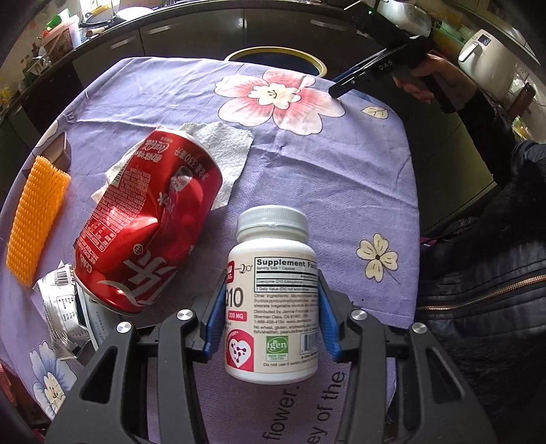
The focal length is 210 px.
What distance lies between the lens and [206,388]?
0.350 ft

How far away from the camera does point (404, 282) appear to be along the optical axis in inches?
5.81

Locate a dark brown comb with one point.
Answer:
(59,153)

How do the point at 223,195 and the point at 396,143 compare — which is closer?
the point at 223,195

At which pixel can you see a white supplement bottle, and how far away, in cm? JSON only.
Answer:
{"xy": [273, 301], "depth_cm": 8.2}

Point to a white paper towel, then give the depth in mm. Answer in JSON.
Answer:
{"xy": [222, 150], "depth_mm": 182}

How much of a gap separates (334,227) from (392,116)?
0.723 ft

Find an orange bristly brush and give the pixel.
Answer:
(34,214)

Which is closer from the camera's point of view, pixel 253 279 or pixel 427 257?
pixel 253 279

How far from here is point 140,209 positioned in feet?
0.311

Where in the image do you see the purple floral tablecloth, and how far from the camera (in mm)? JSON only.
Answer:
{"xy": [334, 178], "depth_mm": 182}

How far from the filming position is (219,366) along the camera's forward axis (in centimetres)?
11.5

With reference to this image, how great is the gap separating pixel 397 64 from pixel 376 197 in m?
0.182

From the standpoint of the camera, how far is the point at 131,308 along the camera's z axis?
0.278 ft

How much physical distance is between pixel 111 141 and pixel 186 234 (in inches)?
7.76

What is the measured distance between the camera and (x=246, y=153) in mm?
184

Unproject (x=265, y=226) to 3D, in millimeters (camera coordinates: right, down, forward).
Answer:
(-3, 1, 100)

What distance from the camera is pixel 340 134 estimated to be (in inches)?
8.20

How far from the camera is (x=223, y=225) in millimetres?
156

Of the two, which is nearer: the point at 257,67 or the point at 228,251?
the point at 228,251

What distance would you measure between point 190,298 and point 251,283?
7.2 cm

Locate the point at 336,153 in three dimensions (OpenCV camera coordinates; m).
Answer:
(0.065, -0.069, 0.194)

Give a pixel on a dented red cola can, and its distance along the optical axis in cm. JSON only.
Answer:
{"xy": [147, 225], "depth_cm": 9.1}
